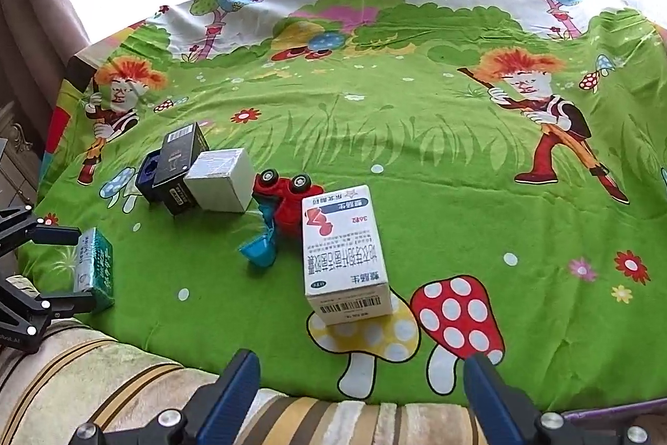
**Question:** How much distance separates the camera from the white carton seen at column 347, row 287? Use centimeters.
**Answer:** 15.5

**Question:** wondering how long the white carton seen at column 347, row 287 is
Use centimeters.
**Answer:** 7.5

**Question:** The white carton seen at column 347, row 287 — how wide is it in reality? Use centimeters.
**Answer:** 4.0

